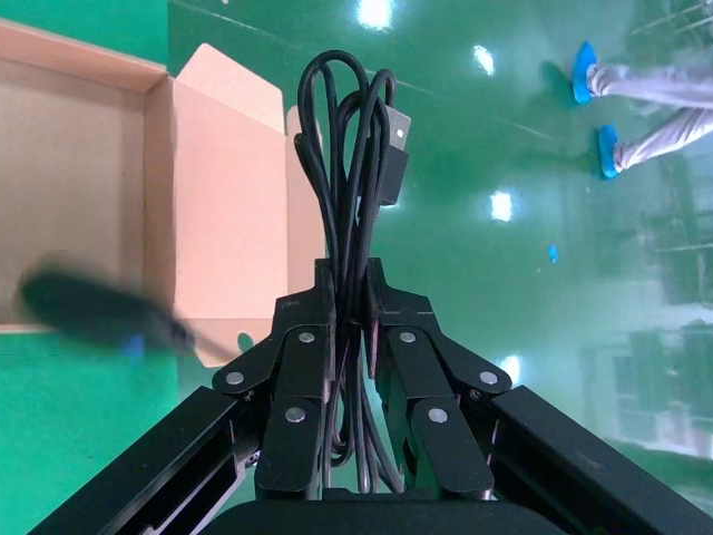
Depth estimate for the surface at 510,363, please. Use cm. 85.9 cm
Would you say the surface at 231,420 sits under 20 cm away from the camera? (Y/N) Y
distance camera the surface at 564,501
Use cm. 8.3 cm
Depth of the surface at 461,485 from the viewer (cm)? 7.4 cm
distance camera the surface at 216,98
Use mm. 472 mm
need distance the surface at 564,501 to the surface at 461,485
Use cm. 2.2 cm
